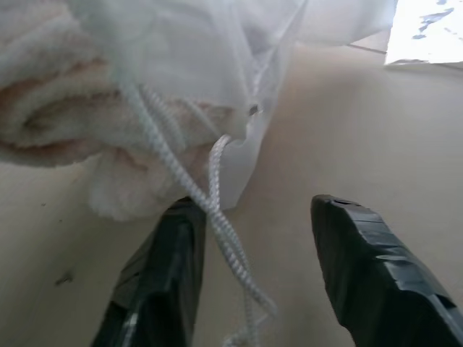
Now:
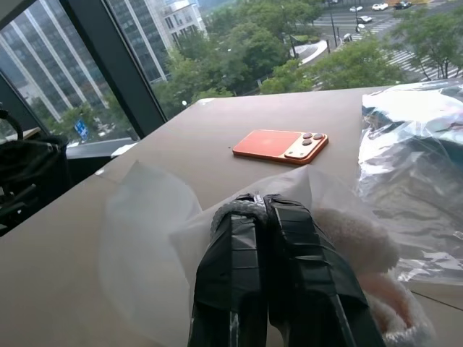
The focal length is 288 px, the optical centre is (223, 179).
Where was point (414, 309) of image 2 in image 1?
moved
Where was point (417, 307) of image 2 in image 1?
moved
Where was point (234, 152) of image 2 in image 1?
out of view
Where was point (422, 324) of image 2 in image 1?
moved
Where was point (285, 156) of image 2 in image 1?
out of view
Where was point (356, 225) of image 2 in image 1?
moved
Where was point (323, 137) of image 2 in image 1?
out of view
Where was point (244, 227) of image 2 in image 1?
on the gripper
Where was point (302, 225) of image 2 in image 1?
on the gripper
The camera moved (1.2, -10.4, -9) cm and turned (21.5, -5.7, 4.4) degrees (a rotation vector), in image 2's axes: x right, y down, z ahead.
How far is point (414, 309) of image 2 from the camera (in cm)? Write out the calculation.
Match in image 1: it moved, so can't triangulate
Depth by eye ≈ 8.9 cm
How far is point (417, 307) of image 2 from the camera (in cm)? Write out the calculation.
Match in image 1: it moved, so can't triangulate
Depth by eye ≈ 9.0 cm
